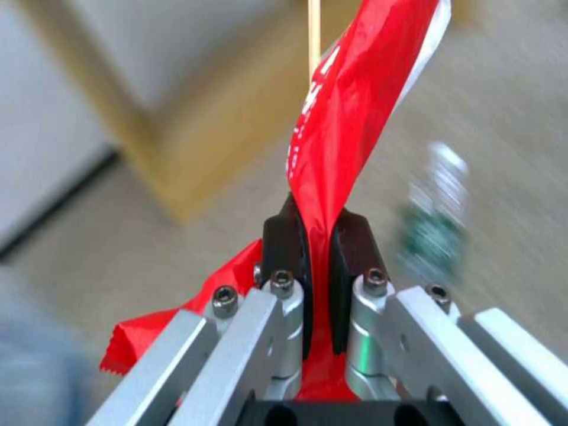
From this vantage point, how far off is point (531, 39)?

It's roughly 42.5 cm from the lens.

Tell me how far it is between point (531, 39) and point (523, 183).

It comes to 21.2 cm.

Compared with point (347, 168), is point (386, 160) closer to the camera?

no

